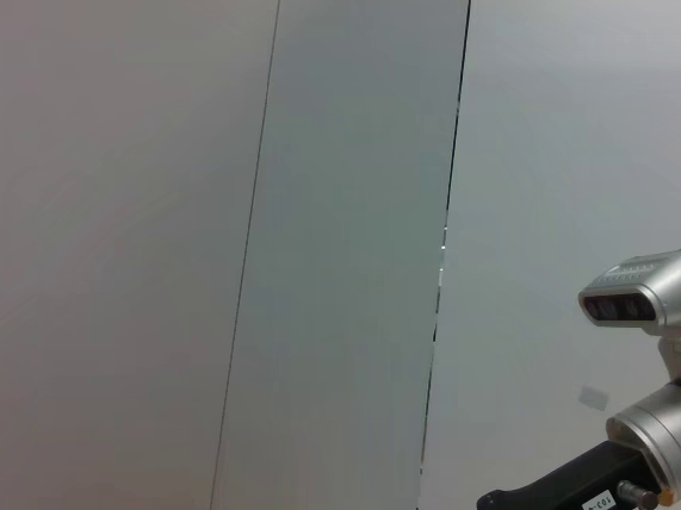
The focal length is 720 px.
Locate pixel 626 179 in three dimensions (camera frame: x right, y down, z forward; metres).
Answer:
(0.343, -0.091, 0.882)

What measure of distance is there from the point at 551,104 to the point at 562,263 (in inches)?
8.24

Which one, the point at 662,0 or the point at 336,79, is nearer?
the point at 336,79

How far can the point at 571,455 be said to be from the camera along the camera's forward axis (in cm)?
86.2

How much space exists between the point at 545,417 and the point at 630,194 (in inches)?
11.28

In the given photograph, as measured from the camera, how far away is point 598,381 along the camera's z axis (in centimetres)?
86.2

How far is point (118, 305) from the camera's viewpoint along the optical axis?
0.498 meters

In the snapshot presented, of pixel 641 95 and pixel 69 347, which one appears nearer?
pixel 69 347

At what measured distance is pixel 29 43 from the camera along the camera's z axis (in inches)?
17.02

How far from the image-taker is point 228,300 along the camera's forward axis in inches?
23.42

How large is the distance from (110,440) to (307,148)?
0.320m

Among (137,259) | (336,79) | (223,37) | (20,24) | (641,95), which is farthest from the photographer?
(641,95)

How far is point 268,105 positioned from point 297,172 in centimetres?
7.1

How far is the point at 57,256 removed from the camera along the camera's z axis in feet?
1.499

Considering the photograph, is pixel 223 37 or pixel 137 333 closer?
pixel 137 333

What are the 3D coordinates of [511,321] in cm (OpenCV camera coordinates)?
(21.6, 8.4, 92.3)

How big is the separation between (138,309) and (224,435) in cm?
14.6

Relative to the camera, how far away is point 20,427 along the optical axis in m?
0.442

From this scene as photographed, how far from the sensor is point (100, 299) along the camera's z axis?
485 millimetres

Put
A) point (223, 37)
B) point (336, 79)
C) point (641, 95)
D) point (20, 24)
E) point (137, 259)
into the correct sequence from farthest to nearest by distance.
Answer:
point (641, 95), point (336, 79), point (223, 37), point (137, 259), point (20, 24)

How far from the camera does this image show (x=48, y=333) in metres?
0.454

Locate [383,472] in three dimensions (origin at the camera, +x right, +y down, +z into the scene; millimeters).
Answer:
(50, 252, 846)

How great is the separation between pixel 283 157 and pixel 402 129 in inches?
9.61
